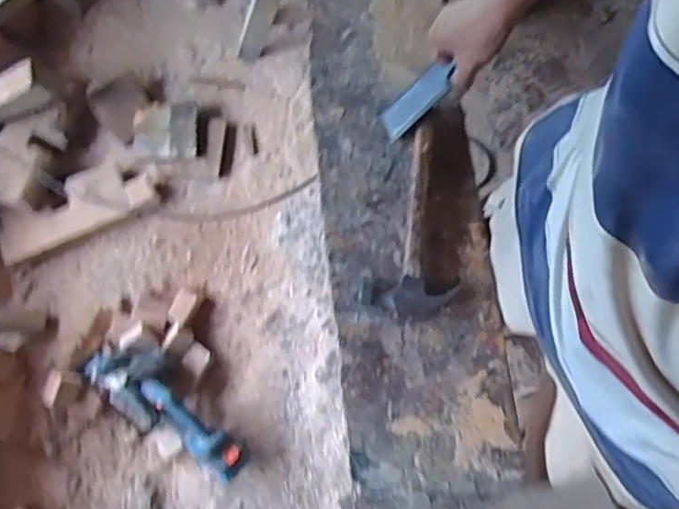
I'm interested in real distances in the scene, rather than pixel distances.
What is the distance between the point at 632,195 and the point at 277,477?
1.176 meters

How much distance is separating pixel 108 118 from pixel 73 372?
25.05 inches

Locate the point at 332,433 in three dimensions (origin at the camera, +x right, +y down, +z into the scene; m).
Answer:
(-0.017, 0.416, 1.346)

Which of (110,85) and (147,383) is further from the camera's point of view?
(110,85)

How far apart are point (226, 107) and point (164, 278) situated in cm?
47.3

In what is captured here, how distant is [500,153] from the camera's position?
4.891 feet

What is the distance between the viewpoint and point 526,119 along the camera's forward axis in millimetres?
1543

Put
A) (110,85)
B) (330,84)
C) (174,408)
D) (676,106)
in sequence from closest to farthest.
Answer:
1. (676,106)
2. (330,84)
3. (174,408)
4. (110,85)

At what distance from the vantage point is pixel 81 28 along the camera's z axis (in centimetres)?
163.8

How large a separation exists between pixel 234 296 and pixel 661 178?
122.8 cm

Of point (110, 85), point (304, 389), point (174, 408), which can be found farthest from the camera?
point (110, 85)

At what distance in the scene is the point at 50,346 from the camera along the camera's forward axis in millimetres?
1384

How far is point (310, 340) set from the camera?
55.28 inches

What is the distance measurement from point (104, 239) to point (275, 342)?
0.477 meters

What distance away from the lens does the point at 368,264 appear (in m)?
0.778

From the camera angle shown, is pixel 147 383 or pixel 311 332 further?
pixel 311 332

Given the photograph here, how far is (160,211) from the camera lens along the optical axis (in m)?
1.448

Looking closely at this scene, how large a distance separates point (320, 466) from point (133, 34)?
49.74 inches

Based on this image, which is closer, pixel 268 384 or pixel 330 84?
pixel 330 84

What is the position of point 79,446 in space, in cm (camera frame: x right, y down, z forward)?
(-60.2, 44.6, 138.4)

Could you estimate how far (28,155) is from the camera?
1.453m

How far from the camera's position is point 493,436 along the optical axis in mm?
706

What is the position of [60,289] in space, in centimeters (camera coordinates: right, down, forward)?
(-65.3, 8.5, 142.2)
